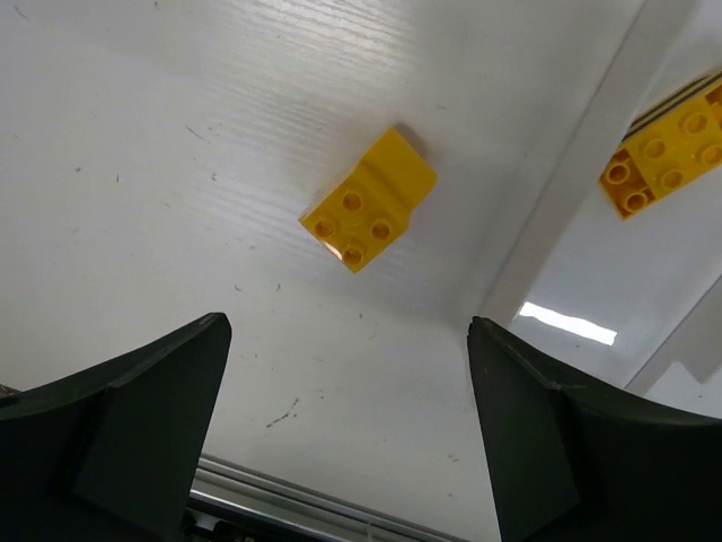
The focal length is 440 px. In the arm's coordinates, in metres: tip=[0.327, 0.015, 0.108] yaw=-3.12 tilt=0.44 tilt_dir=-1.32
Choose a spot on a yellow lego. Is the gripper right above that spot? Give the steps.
Yellow lego: at (357, 219)
Going straight down, the gripper lands at: (357, 273)
Offset right in the image ≈ -0.001 m
Offset up in the image ≈ 0.022 m
Image right, in the arm's axes = (cos(yaw), sin(yaw)) = (cos(-3.12), sin(-3.12)) = (-1.000, -0.022)
Image up, in the arm's axes = (-sin(yaw), cos(yaw)) = (0.022, -1.000)
Move = offset right · image right + offset up · image up = -0.001 · (-1.000, -0.022) + 0.022 · (0.022, -1.000) = (0.001, -0.022) m
New position = tip + move = (0.327, 0.015) + (0.001, -0.022) = (0.328, -0.007) m
Length of the move = √(0.001² + (-0.022)²) = 0.022 m
Lined up (within 0.02 m)? 0.022 ≥ 0.02, so no
